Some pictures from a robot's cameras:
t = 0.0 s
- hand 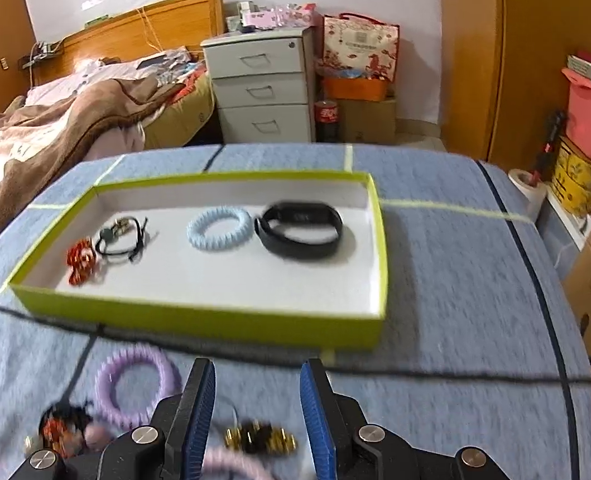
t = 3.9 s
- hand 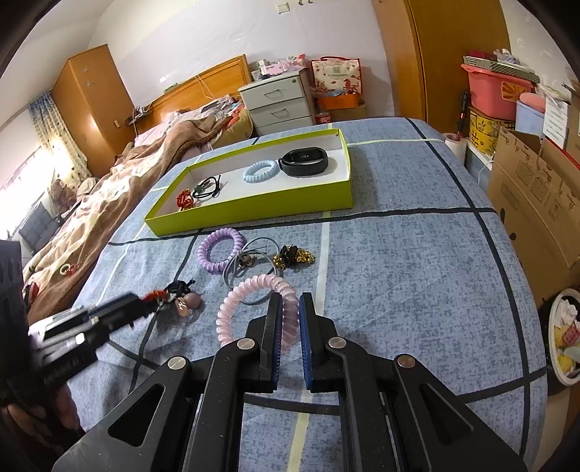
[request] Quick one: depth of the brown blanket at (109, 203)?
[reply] 67 cm
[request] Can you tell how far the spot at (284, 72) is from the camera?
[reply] 115 cm
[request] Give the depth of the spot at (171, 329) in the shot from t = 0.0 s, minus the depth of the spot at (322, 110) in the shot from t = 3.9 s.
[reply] -116 cm
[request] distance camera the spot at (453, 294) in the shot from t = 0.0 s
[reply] 21 cm
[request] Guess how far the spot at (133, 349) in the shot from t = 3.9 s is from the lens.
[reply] 16 cm
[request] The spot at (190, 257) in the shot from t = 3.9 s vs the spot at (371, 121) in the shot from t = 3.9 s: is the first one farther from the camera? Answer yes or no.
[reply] no
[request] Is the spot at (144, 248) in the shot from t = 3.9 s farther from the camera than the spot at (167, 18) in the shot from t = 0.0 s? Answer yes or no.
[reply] no
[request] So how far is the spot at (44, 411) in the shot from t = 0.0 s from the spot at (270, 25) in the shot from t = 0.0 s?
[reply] 159 cm
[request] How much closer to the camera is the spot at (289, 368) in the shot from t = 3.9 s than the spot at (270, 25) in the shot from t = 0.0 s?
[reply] 119 cm
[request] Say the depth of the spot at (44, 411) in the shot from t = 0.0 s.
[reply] 15 cm
